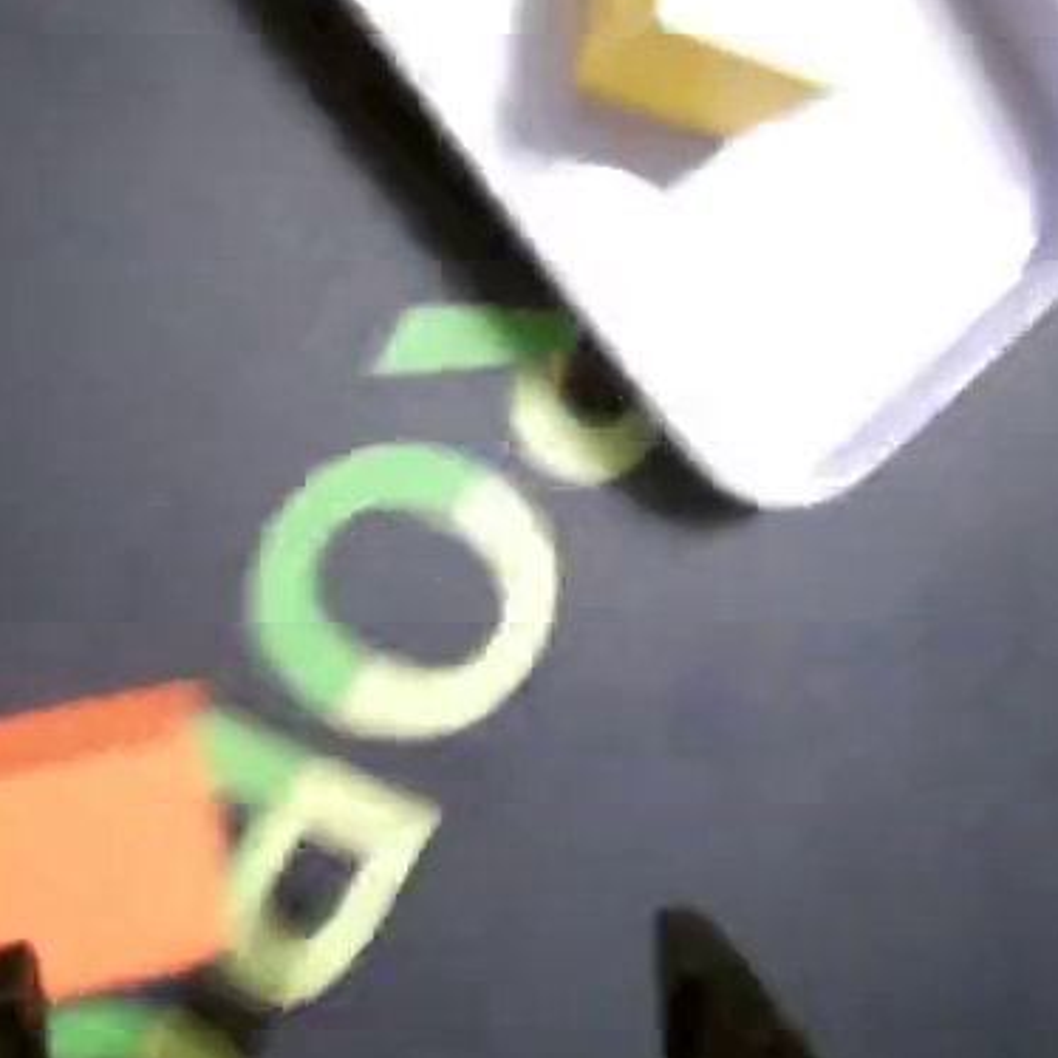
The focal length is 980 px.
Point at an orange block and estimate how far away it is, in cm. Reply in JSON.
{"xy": [63, 830], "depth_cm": 10.7}
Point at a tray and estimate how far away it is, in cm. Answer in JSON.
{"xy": [799, 284], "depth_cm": 14.8}
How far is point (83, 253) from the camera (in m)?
0.119
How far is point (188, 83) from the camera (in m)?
0.120
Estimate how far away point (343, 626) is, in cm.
13.6
